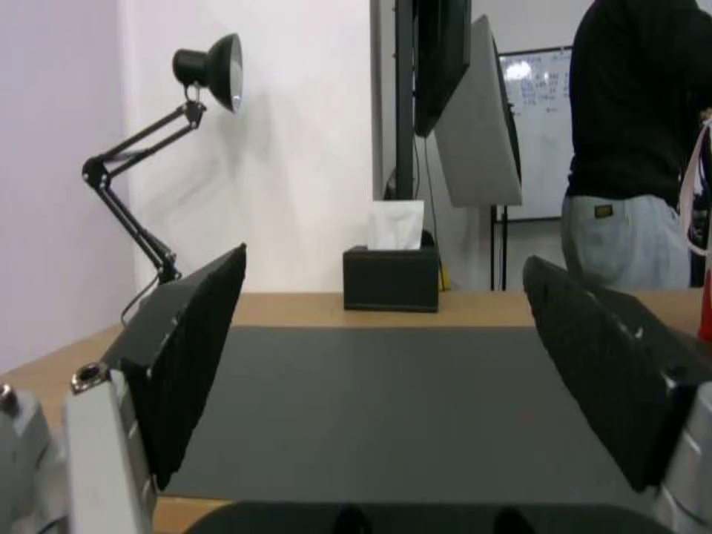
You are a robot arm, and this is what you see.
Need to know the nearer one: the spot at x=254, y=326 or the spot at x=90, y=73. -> The spot at x=254, y=326.
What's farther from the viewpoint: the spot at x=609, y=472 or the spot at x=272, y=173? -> The spot at x=272, y=173.
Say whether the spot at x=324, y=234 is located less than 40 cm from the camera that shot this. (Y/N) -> N.
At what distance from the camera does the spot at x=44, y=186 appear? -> Approximately 84.1 cm.
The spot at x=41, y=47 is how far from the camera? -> Approximately 79.8 cm.
